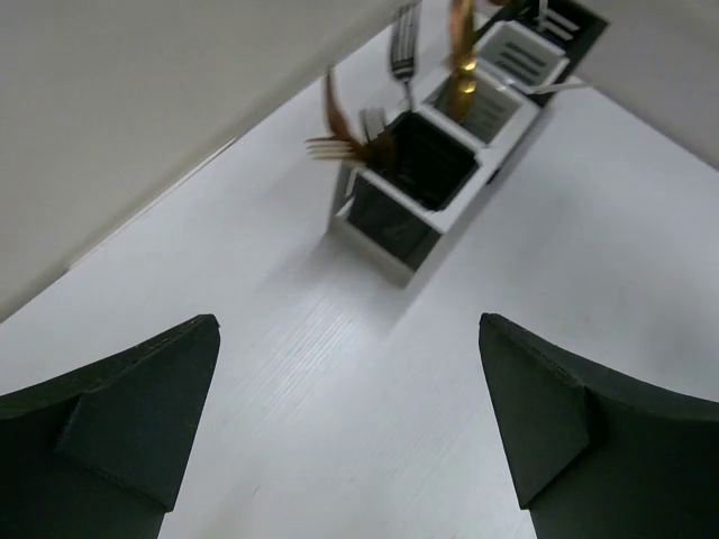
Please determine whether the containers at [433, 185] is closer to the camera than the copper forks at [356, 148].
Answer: no
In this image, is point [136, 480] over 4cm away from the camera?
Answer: yes
